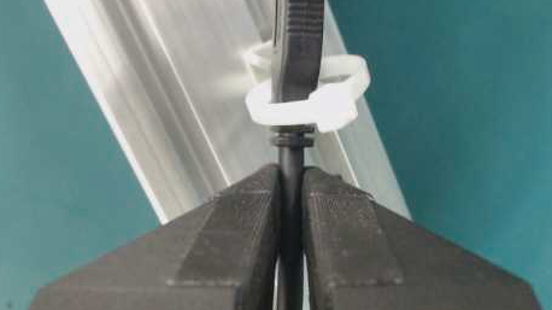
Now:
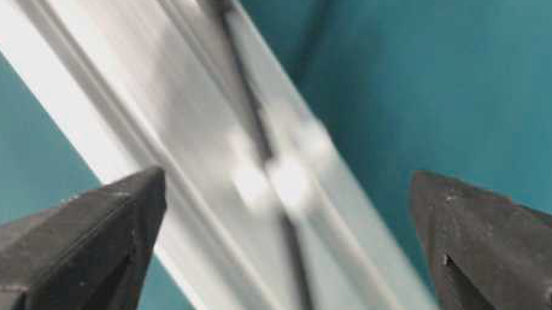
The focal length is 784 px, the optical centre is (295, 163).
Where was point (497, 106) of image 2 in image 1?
[543, 36]
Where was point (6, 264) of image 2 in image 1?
on the gripper
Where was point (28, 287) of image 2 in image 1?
on the gripper
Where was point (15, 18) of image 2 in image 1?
out of view
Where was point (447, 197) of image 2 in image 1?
on the gripper
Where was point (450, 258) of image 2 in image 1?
on the gripper
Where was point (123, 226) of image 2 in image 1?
on the gripper
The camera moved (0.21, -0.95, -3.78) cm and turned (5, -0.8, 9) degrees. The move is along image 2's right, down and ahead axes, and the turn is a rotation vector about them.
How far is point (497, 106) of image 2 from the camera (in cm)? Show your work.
Same point in image 1: (543, 36)
Lens distortion: small
With the camera's turn undone = (543, 36) rotated by (-5, 0.8, -9) degrees = (534, 67)
Shift in y = 67 - 106 = -39 px
Pixels from centre = 67 - 163 = -96 px
Depth = (focal length × move down - pixels from centre × move ahead) / shift = (784 × (-0.95) - (-96) × (-3.78)) / (-39) = (-744.8 - 362.88) / (-39) = -1107.68 / (-39) = 28.4 cm
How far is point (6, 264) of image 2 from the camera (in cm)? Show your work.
Same point in image 1: it moves with the camera, so can't triangulate
Depth ≈ 10.2 cm
